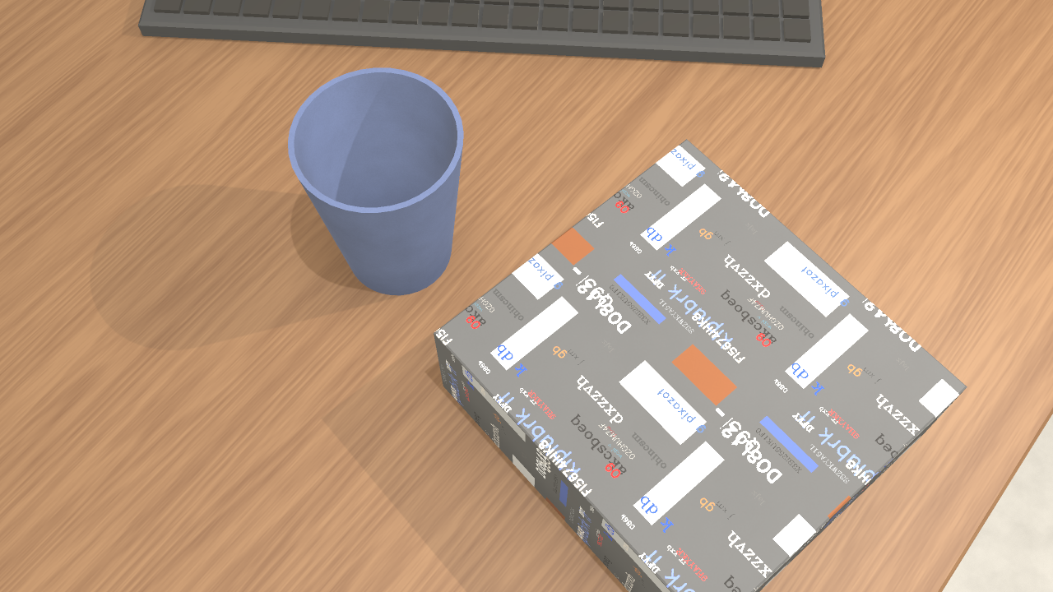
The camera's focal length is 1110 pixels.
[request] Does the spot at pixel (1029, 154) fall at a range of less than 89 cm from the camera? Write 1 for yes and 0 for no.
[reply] 1
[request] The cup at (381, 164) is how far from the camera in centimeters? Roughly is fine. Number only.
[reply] 62
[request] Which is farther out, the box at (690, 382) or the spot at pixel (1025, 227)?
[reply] spot at pixel (1025, 227)
